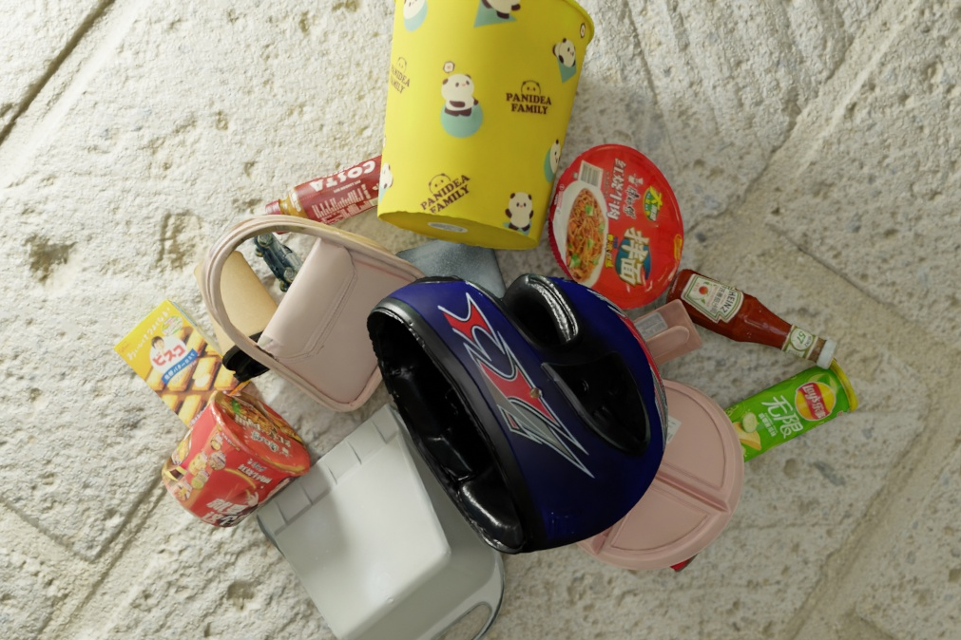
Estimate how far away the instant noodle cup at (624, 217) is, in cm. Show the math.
Edge pixels: (622, 145), (622, 309)
True size across the view ≈ 19.3 cm
Size in pixels = 309 − 145 = 164 px
Focal length ≈ 870 px
Distance = focal length × true size / size in pixels = 870 × 19.3 / 164 = 102.4 cm
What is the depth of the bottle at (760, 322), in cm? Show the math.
Edge pixels: (671, 287), (833, 357)
True size across the view ≈ 20.9 cm
Size in pixels = √((833 − 671)² + (357 − 287)²) = 176 px
Distance = focal length × true size / size in pixels = 870 × 20.9 / 176 = 103.3 cm
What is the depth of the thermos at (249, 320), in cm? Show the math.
Edge pixels: (242, 254), (226, 366)
True size across the view ≈ 13.5 cm
Size in pixels = √((242 − 226)² + (366 − 254)²) = 113 px
Distance = focal length × true size / size in pixels = 870 × 13.5 / 113 = 103.9 cm
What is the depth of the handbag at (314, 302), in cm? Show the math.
Edge pixels: (197, 275), (380, 383)
True size across the view ≈ 23.6 cm
Size in pixels = √((380 − 197)² + (383 − 275)²) = 212 px
Distance = focal length × true size / size in pixels = 870 × 23.6 / 212 = 96.8 cm
